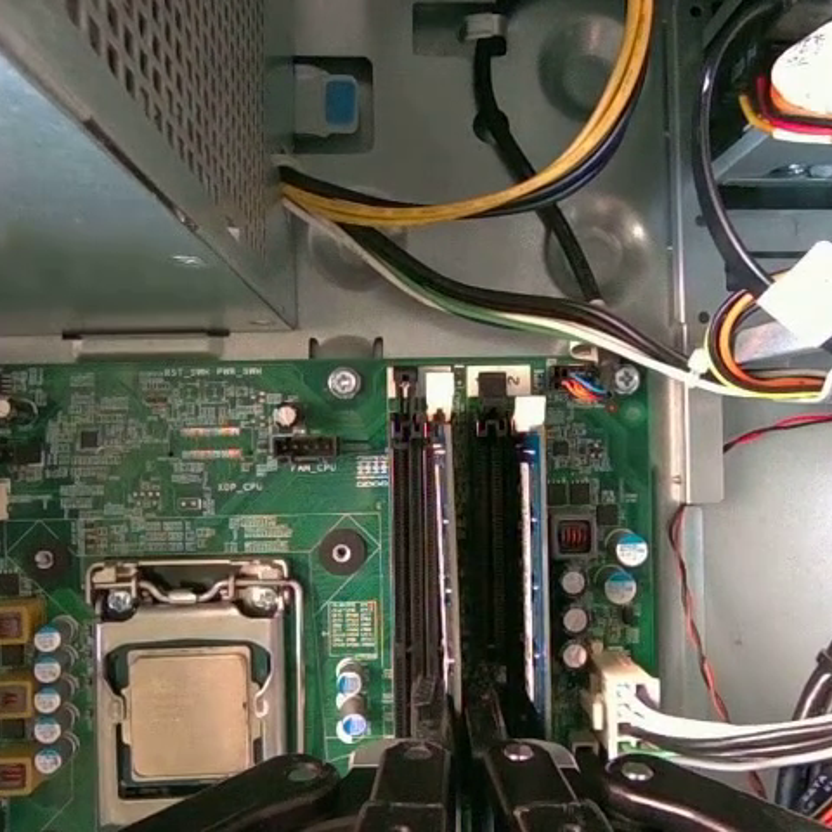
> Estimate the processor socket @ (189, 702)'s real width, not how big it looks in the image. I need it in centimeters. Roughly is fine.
About 3 cm.
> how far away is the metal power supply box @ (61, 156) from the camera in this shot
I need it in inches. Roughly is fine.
Its depth is about 3 in.
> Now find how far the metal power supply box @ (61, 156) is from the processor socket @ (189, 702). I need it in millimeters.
Roughly 141 mm.
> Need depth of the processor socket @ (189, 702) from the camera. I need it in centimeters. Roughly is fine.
About 17 cm.
